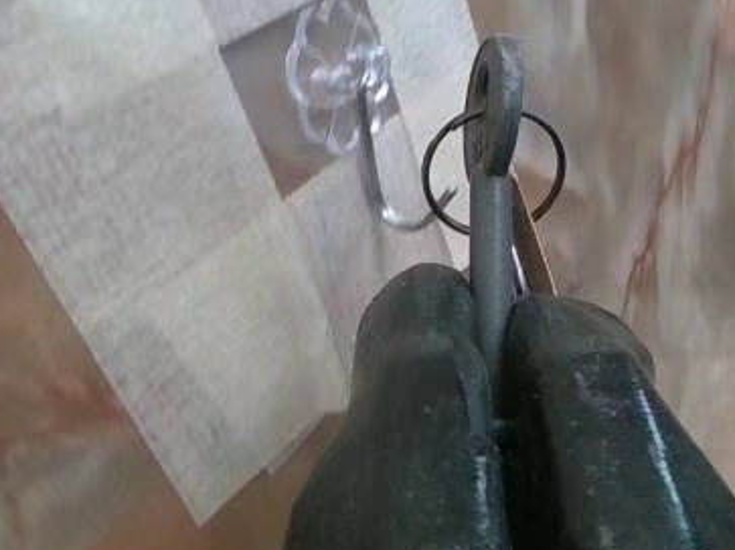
the point at (717, 209)-the point at (521, 298) closer to camera:
the point at (521, 298)
the point at (254, 385) or the point at (594, 215) nearer camera:
the point at (254, 385)
depth reading for the point at (130, 77):
4 in
the dark metal key @ (493, 191) range from camera:
4 in
depth reading for the point at (383, 237):
5 in
dist the dark metal key @ (493, 191) to the point at (130, 77):
2 in
range to the point at (181, 373):
4 in
